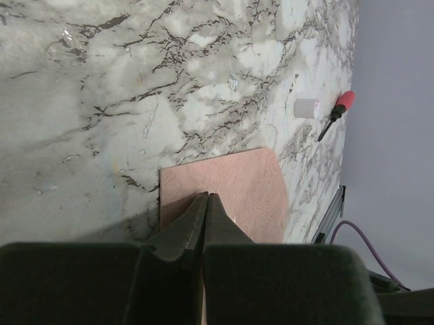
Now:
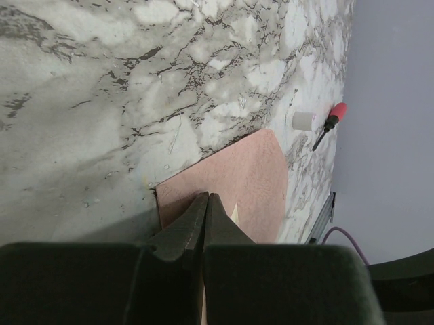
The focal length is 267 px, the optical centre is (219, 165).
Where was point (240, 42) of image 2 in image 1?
[227, 18]
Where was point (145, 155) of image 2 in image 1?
[114, 138]
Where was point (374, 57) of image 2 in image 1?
[384, 43]
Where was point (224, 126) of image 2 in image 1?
[211, 110]
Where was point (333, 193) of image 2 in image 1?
[343, 186]
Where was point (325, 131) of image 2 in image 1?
[332, 120]
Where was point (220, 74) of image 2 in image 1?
[205, 51]
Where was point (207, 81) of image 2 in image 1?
[188, 59]
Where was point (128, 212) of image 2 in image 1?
[95, 202]
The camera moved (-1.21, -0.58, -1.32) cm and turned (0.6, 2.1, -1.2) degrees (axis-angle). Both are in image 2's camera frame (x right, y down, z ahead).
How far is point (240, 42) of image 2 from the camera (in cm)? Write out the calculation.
Same point in image 1: (227, 18)
Lens distortion: small
Corrected for the turn = (227, 18) rotated by (-0.6, -2.1, 1.2) degrees = (220, 22)
Disparity in x = 220 - 240 = -20 px
Pixels from centre = 220 - 219 = 1 px
Depth = (focal length * move right - pixels from centre * move ahead) / disparity = (267 * (-1.21) - 1 * (-1.32)) / (-20) = (-323.07 - (-1.32)) / (-20) = -321.75 / (-20) = 16.1 cm
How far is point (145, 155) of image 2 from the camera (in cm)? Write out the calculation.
Same point in image 1: (114, 138)
Lens distortion: small
Corrected for the turn = (114, 138) rotated by (-0.6, -2.1, 1.2) degrees = (103, 138)
Disparity in x = 103 - 145 = -42 px
Pixels from centre = 103 - 219 = -116 px
Depth = (focal length * move right - pixels from centre * move ahead) / disparity = (267 * (-1.21) - (-116) * (-1.32)) / (-42) = (-323.07 - 153.12) / (-42) = -476.19 / (-42) = 11.3 cm
